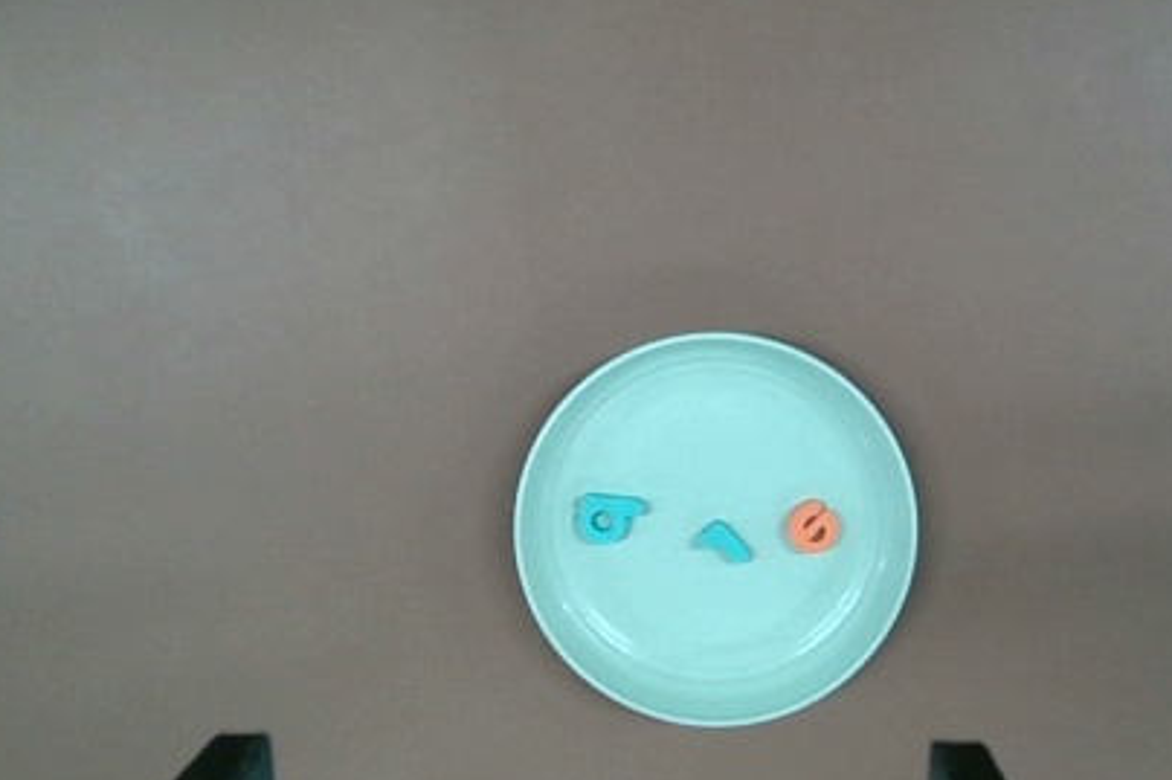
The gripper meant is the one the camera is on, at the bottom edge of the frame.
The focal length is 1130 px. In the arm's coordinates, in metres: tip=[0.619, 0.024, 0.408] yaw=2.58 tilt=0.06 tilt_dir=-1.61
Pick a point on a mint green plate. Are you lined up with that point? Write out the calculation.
Mint green plate: at (715, 427)
Spot straight below the gripper: (684, 427)
Error right in the image ~ 0.016 m
Error up in the image ~ 0.001 m
Image right, in the arm's axes = (cos(yaw), sin(yaw)) = (cos(2.58), sin(2.58)) = (-0.846, 0.533)
Image up, in the arm's axes = (-sin(yaw), cos(yaw)) = (-0.533, -0.846)
Move = error right * image right + error up * image up = 0.016 * (-0.846, 0.533) + 0.001 * (-0.533, -0.846) = (-0.014, 0.008) m
New position = tip + move = (0.619, 0.024) + (-0.014, 0.008) = (0.605, 0.032) m
Distance to move = sqrt((-0.014)**2 + 0.008**2) = 0.016 m
Lined up (within 0.02 m)? 0.016 < 0.02, so yes
